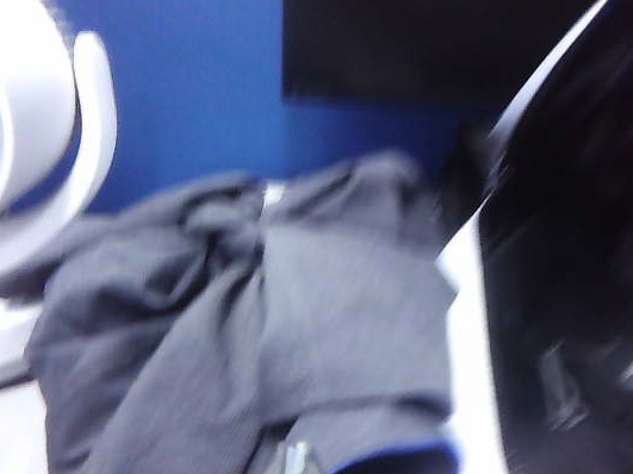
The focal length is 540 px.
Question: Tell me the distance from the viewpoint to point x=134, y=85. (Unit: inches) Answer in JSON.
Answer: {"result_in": 22.8}

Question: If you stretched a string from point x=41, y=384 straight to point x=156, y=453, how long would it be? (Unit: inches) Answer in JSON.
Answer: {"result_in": 5.3}

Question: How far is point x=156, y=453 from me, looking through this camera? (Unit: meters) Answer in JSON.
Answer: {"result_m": 0.217}

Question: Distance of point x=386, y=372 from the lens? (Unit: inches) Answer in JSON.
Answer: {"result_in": 8.5}

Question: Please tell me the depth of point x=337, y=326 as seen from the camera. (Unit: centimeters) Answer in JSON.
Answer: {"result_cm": 23.0}

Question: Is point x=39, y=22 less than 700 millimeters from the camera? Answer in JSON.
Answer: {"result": true}

